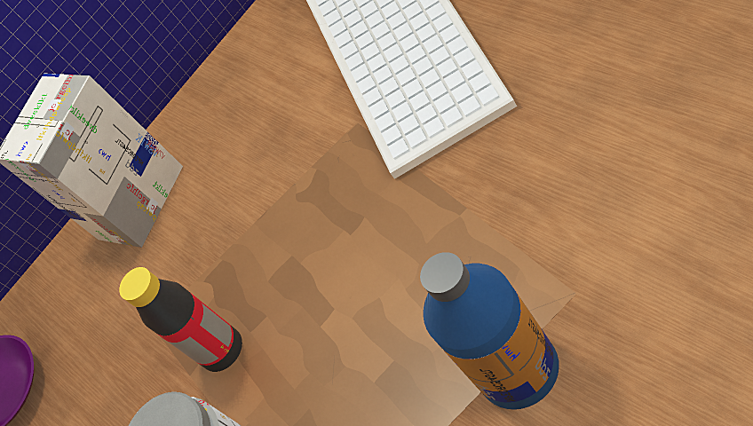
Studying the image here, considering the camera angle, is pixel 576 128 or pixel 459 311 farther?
pixel 576 128

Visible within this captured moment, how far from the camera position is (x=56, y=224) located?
4.360 ft

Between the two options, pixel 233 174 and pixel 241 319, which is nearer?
pixel 241 319

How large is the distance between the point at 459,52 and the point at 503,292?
34.6 cm

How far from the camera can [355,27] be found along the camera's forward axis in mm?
1037

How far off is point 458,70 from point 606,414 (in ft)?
1.203

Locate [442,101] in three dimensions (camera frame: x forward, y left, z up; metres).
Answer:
(0.933, -0.061, 0.104)

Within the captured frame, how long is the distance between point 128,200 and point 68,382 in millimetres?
186

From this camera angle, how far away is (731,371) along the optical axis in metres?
0.710

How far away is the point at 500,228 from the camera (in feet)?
2.804

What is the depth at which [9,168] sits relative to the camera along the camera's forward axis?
950 mm

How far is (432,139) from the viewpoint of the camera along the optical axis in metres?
0.918

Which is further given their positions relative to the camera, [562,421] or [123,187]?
[123,187]

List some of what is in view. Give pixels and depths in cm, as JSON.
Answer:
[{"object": "box", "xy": [90, 159], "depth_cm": 95.6}]

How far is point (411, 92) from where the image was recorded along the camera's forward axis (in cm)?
95.6

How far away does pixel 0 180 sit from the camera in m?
1.248

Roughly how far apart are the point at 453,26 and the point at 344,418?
1.301 feet

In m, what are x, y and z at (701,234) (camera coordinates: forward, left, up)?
(0.774, -0.251, -0.017)
